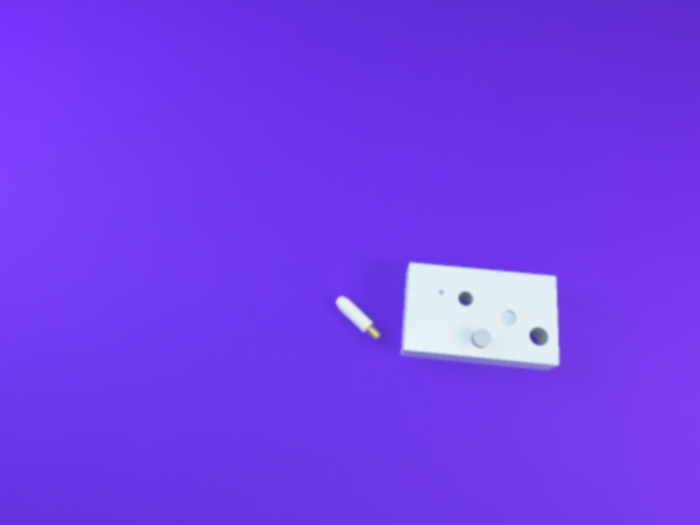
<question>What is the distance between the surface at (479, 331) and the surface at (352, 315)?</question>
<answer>around 12.0cm</answer>
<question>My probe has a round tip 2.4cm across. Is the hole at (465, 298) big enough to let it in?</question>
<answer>no</answer>
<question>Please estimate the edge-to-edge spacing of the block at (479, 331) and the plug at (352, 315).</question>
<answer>around 2.1cm</answer>
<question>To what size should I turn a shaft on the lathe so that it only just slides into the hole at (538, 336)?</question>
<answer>around 1.8cm</answer>
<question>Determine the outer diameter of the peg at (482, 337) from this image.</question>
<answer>around 1.7cm</answer>
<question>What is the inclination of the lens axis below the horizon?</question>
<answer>around 70 degrees</answer>
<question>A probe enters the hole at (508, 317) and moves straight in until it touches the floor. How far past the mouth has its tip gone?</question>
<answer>around 0.5cm</answer>
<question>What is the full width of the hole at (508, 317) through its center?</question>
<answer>around 1.6cm</answer>
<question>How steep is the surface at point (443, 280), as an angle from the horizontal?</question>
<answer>around 0 degrees</answer>
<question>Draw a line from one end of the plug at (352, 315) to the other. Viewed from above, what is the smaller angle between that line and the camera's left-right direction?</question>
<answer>around 45 degrees</answer>
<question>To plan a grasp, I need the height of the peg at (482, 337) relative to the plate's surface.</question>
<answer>around 0.9cm</answer>
